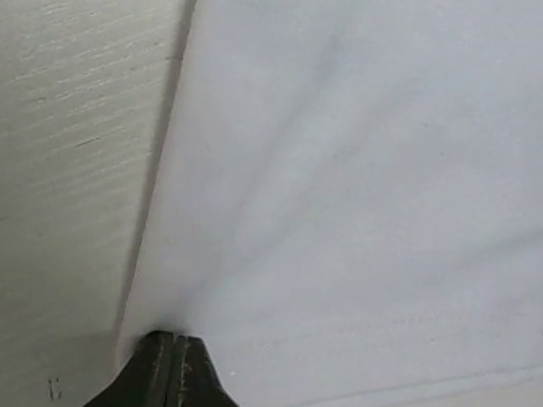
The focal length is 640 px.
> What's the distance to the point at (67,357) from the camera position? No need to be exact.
5 inches.
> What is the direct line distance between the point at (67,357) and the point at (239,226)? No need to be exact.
2 inches.
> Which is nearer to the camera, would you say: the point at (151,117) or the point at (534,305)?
The point at (151,117).
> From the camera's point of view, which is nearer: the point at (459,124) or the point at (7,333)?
The point at (7,333).
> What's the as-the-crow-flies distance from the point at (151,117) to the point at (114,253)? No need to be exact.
1 inch.
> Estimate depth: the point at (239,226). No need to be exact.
6 inches.
